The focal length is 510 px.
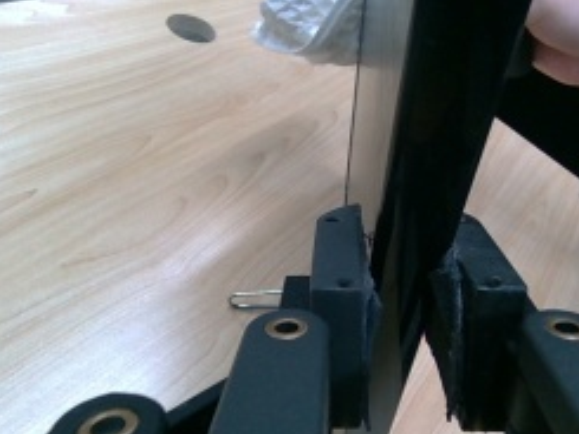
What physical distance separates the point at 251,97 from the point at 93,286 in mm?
248

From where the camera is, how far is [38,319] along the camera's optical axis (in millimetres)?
289

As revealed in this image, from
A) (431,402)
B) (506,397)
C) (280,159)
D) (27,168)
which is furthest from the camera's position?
(280,159)

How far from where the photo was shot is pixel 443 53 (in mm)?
68

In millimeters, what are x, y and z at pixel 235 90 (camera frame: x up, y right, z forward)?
(117, -49, 489)

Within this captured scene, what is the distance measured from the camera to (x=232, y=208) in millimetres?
388

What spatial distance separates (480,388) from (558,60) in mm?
384

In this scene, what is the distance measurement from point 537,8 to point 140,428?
401mm

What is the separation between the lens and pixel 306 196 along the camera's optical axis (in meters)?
0.42

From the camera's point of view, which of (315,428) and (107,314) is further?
(107,314)

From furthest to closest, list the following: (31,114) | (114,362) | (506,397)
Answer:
(31,114) > (114,362) > (506,397)

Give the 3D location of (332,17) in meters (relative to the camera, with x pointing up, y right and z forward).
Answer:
(0.137, 0.030, 0.358)

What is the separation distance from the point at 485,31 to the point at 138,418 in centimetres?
6.5

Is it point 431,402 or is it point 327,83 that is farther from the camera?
point 327,83

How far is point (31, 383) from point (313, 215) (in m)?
0.22

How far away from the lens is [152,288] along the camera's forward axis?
32.3 cm

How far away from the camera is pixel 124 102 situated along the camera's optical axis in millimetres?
428

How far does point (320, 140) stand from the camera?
481mm

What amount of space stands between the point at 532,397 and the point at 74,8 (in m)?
0.53

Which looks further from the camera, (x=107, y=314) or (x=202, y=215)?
(x=202, y=215)

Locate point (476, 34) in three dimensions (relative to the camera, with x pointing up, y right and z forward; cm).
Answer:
(2.4, 2.5, 6.6)

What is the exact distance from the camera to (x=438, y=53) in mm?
68

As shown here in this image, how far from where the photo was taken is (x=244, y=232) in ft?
1.24
